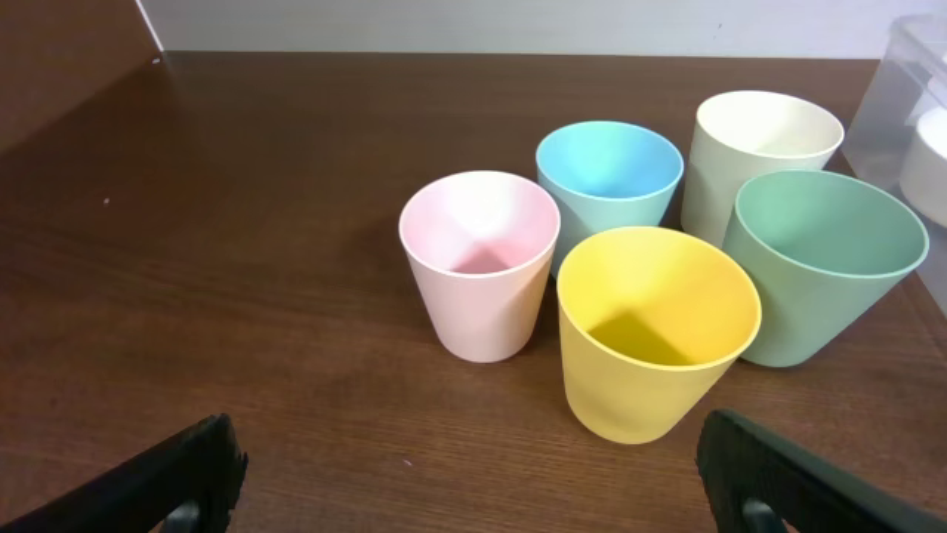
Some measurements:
The side of the image the pink cup at x=478, y=227 must move toward to reach the pale yellow-green cup at x=659, y=298 is the right.
Relative to the gripper, the blue cup at x=610, y=163 is on the right.
In image terms, the vertical direction the pale yellow-green cup at x=659, y=298 must move to reach the blue cup at x=610, y=163 is up.
